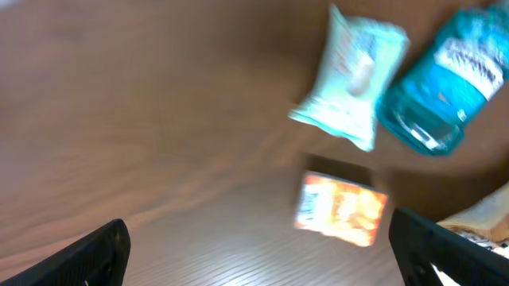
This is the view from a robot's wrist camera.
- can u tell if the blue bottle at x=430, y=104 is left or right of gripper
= right
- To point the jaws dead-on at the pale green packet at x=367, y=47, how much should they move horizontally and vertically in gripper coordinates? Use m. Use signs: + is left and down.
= [-0.112, -0.051]
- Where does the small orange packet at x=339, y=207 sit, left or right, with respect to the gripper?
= right
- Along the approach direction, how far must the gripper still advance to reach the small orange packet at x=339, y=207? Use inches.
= 5.1
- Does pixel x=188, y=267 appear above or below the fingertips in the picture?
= Below
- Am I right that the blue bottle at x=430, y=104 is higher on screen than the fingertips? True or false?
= True
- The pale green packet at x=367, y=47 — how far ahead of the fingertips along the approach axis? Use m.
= 0.199
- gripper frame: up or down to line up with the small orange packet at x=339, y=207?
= down
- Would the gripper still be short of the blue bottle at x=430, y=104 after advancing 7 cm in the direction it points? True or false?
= True
